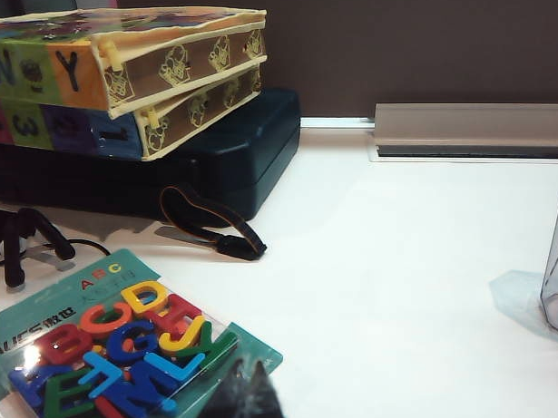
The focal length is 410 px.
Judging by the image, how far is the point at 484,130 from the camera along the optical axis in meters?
0.652

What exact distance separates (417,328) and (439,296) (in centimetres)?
4.6

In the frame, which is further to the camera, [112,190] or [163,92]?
[112,190]

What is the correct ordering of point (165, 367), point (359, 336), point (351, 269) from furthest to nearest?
point (351, 269), point (359, 336), point (165, 367)

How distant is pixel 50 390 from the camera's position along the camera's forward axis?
22.8 cm

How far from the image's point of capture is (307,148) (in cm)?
64.9

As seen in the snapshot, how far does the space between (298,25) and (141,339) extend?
55.1 centimetres

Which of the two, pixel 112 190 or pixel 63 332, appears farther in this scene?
pixel 112 190

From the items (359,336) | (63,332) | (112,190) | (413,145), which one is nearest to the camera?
(63,332)

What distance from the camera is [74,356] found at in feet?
0.814

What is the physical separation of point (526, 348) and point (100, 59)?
37.7 centimetres

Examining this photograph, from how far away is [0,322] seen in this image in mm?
282

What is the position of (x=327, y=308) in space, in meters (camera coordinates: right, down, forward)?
(0.040, 0.081, 0.331)

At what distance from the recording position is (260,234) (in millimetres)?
434

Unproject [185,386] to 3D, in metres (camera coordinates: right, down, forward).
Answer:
(-0.053, 0.101, 0.235)

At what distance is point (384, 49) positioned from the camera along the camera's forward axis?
25.58 inches

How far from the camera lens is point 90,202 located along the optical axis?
0.475 m

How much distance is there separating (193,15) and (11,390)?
0.399 metres

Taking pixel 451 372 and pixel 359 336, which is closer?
pixel 451 372

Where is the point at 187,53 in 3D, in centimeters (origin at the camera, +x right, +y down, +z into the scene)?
(-8.7, -14.8, 39.5)

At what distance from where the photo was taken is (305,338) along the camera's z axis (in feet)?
1.001

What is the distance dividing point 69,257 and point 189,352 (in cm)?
20.3

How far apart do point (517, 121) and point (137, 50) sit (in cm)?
57.4
